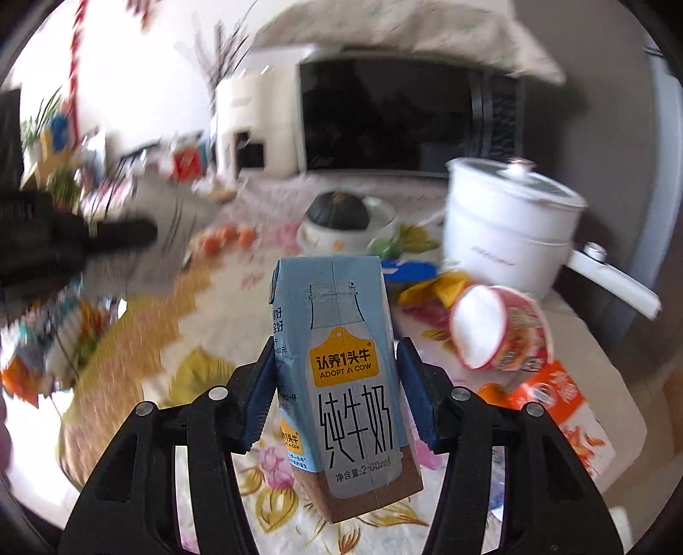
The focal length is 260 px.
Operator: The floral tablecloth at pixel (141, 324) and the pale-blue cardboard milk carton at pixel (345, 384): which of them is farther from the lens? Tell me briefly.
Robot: It would be the floral tablecloth.
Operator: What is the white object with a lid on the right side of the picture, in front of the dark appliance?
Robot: It is a white cooking pot with a long handle.
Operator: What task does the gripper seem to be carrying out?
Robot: It seems to be picking up or moving a milk carton over a cluttered table.
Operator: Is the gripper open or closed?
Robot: The gripper is closed around an object, with its jaws held apart by it.
